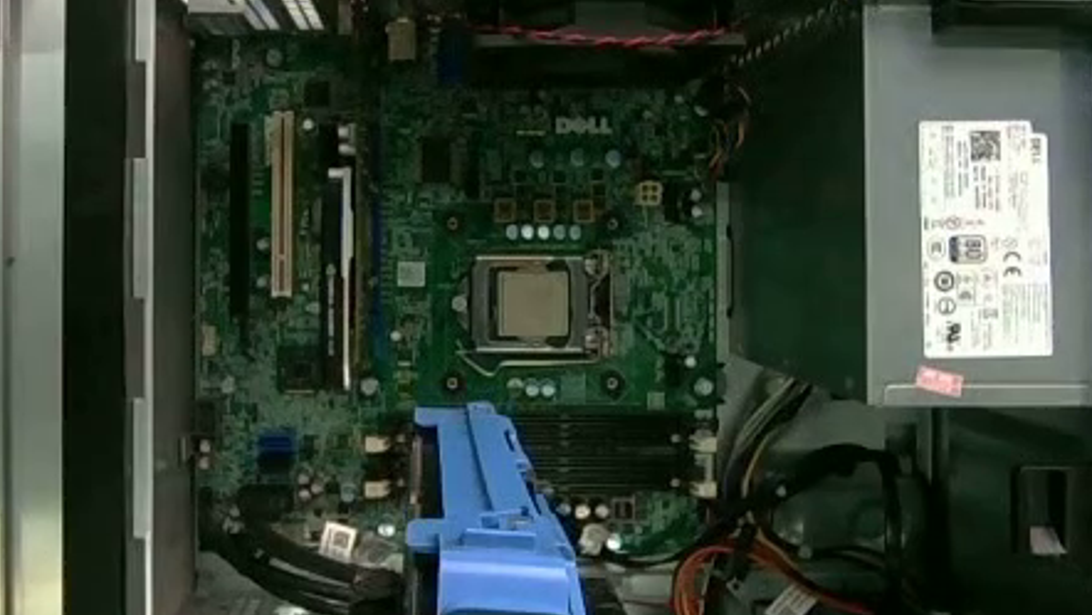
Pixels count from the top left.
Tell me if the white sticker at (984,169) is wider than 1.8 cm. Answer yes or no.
Yes
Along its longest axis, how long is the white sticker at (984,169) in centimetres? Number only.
7.7
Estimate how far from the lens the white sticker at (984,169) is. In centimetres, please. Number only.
31.7
